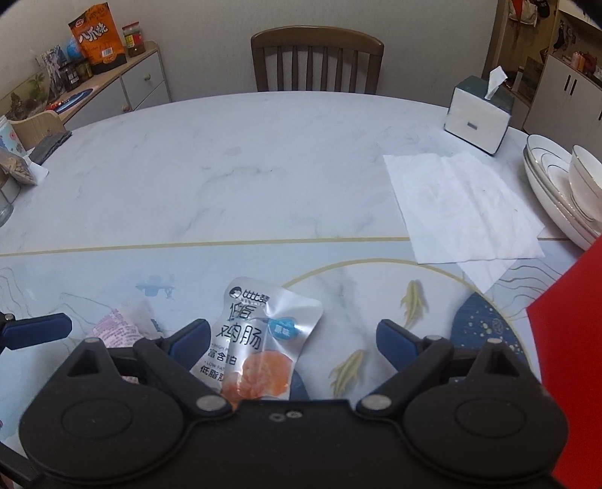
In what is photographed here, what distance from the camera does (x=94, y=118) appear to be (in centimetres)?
49.6

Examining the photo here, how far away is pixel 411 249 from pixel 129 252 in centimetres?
24.0

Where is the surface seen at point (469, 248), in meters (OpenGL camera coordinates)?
(0.152, 0.007, -0.211)

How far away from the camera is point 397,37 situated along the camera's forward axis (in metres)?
0.734

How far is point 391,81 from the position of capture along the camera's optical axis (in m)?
0.891

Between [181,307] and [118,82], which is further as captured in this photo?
[118,82]

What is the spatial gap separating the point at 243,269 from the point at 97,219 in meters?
0.184

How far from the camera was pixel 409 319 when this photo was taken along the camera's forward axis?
0.591 feet

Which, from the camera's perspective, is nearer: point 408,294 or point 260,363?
point 260,363

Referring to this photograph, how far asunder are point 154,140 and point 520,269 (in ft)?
1.489

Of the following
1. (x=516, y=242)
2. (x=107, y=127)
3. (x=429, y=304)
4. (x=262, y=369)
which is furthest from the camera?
(x=107, y=127)

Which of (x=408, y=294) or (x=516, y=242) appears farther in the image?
(x=516, y=242)

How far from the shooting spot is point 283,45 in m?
0.763

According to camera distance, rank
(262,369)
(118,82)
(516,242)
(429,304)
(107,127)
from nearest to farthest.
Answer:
1. (262,369)
2. (429,304)
3. (516,242)
4. (107,127)
5. (118,82)

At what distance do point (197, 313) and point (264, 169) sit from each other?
0.158m

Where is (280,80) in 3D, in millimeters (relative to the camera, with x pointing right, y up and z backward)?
(-55, 654, -893)

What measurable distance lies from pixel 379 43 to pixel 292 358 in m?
0.936

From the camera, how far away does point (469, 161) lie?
0.935 feet

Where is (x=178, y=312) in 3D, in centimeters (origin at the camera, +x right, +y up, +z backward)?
(-8.3, -4.0, -18.5)

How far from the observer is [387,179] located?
26.2cm

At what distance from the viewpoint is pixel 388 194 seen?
25.1 cm

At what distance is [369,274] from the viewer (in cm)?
20.2

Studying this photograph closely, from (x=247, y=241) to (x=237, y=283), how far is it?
0.041 metres
